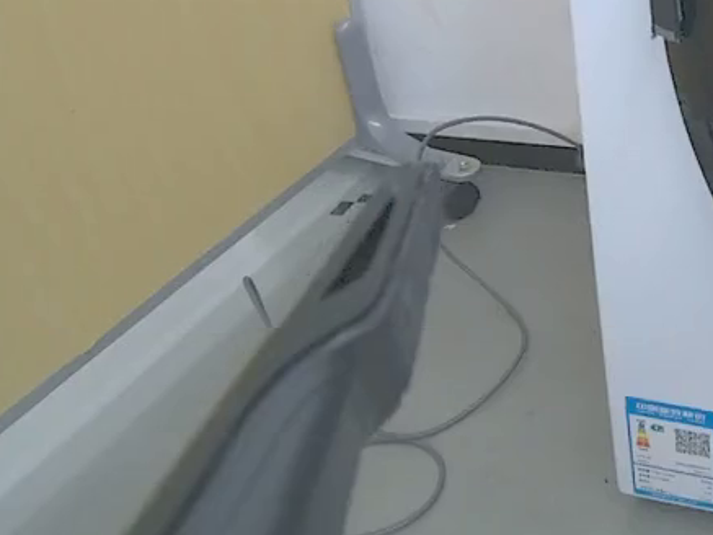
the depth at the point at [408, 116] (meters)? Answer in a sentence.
The range from the camera to the point at [408, 116] is 1.248 m.
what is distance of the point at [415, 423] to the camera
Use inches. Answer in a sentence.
The distance between the lens and the point at [415, 423] is 33.0 in.
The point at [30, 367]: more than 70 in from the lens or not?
no
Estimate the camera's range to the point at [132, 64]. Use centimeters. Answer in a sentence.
From the viewpoint of this photo, the point at [132, 64] is 90.7 cm away.
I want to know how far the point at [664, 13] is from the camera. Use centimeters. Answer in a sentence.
The z-distance from the camera to the point at [664, 13] is 36.0 cm.
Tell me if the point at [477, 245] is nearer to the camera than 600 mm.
no
